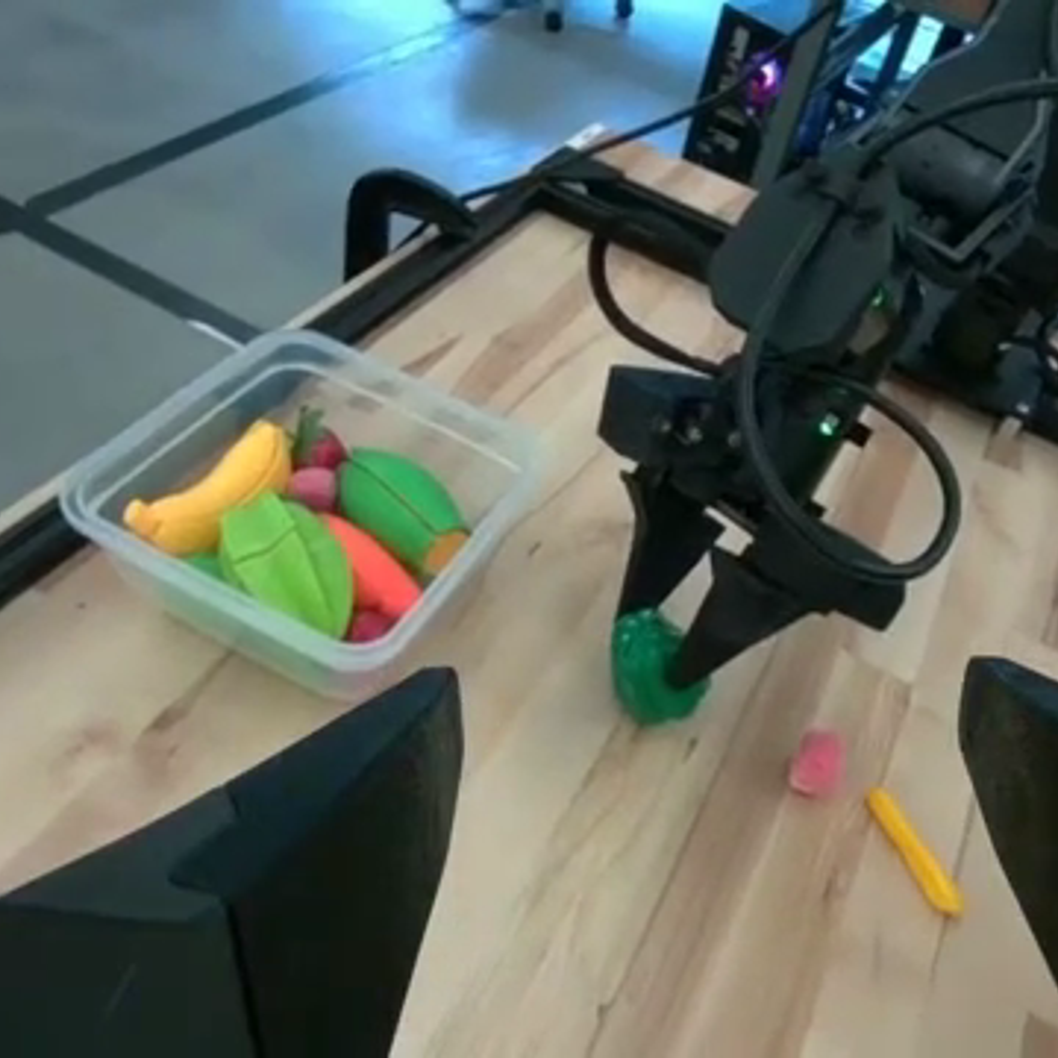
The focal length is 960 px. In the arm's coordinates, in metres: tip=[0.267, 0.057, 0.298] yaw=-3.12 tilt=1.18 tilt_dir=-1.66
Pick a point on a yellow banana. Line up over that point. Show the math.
Yellow banana: at (216, 492)
Going straight down, the gripper lands: below the picture
Error right in the picture ~ -0.147 m
Error up in the picture ~ 0.288 m
Picture right, in the arm's axes = (cos(yaw), sin(yaw)) = (cos(-3.12), sin(-3.12)) = (-1.000, -0.022)
Picture up, in the arm's axes = (-sin(yaw), cos(yaw)) = (0.022, -1.000)
Move = error right * picture right + error up * picture up = -0.147 * (-1.000, -0.022) + 0.288 * (0.022, -1.000) = (0.153, -0.285) m
Target = tip + move = (0.267, 0.057) + (0.153, -0.285) = (0.420, -0.228) m
Length of the move = sqrt(0.153**2 + (-0.285)**2) = 0.323 m
Lined up to begin with (within 0.02 m)? 0.323 >= 0.02, so no
